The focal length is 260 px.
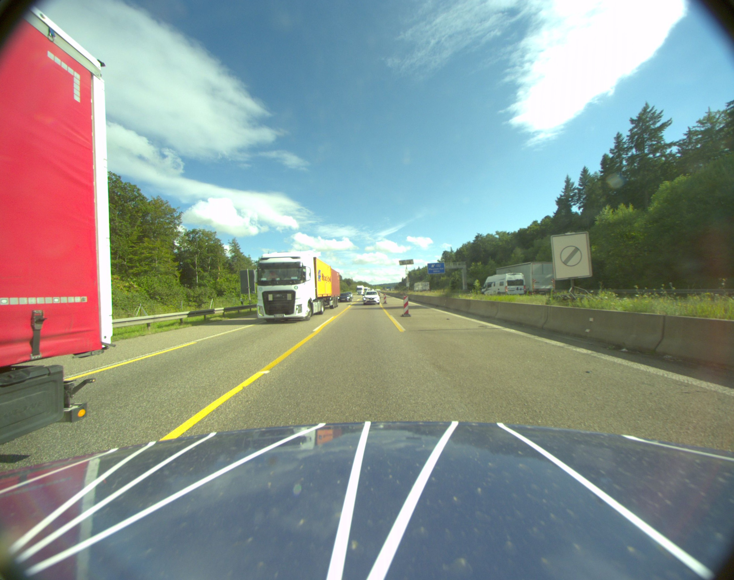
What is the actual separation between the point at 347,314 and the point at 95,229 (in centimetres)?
1569

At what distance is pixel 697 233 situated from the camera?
20.1 meters

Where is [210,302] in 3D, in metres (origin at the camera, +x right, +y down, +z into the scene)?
(-15.39, 0.95, 25.17)

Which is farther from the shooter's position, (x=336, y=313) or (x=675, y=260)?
(x=675, y=260)

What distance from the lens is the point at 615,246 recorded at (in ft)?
93.3

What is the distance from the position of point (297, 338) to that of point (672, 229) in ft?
109

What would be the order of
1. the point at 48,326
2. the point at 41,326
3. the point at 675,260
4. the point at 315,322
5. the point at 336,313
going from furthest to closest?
the point at 675,260
the point at 336,313
the point at 315,322
the point at 48,326
the point at 41,326

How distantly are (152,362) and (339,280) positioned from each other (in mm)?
22013

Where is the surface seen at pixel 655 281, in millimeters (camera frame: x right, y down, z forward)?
(28707, -1193, 25792)

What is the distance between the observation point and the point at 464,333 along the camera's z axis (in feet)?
30.9

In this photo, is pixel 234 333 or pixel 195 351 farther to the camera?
pixel 234 333

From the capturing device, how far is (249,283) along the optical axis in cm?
2136

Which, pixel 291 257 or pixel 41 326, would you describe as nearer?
pixel 41 326

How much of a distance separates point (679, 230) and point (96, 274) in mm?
34946

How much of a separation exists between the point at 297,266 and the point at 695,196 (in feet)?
105

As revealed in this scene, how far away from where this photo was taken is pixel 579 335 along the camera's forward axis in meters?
7.53

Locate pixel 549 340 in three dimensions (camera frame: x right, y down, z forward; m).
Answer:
(5.39, 1.42, 7.68)

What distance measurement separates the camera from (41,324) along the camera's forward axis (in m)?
2.15

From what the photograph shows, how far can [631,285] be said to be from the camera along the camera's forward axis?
90.4 ft

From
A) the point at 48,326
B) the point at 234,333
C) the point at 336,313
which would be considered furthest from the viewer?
the point at 336,313

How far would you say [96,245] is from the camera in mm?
2583

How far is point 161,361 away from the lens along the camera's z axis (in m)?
6.79

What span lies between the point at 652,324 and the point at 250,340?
36.8 ft
